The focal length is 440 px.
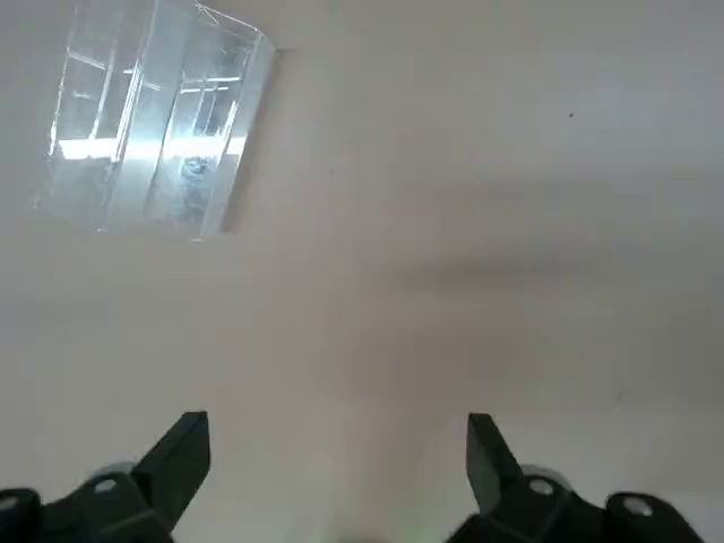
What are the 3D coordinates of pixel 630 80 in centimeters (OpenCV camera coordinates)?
(32.1, -23.7, 52.3)

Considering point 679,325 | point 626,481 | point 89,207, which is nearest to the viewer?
point 89,207

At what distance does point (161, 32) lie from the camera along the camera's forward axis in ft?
1.665

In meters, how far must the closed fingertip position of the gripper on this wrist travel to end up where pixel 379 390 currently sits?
0.470

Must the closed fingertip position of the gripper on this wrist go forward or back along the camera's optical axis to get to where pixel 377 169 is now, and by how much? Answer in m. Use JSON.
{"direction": "forward", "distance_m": 0.391}

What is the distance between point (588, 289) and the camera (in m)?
0.580

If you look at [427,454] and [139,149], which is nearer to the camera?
[139,149]

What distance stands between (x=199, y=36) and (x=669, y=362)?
0.741m

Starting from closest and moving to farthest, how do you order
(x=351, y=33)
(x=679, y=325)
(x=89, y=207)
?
1. (x=351, y=33)
2. (x=89, y=207)
3. (x=679, y=325)

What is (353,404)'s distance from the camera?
2.026 feet

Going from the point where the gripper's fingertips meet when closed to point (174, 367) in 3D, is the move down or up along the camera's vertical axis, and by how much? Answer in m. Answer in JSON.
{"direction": "down", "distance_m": 0.073}

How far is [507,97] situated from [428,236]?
0.192 meters

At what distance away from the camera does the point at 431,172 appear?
0.548m

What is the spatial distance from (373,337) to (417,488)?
0.245 metres

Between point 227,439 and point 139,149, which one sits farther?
point 227,439

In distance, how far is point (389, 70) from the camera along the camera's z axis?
521 millimetres

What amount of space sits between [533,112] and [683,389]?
44.2 centimetres

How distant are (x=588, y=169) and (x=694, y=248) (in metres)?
0.181

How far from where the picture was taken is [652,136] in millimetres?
537

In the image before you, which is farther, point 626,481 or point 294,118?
point 626,481

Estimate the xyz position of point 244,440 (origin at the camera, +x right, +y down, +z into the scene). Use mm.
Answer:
(-172, 235, 631)

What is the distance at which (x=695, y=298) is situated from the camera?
583 mm

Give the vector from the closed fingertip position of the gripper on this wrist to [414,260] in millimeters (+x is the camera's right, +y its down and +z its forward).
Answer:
(74, -73, 417)

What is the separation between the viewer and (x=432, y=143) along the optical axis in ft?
1.770

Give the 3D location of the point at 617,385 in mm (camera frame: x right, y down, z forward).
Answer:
(355, 151, 611)

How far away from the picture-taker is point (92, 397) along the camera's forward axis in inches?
24.31

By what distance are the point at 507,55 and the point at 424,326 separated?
349 millimetres
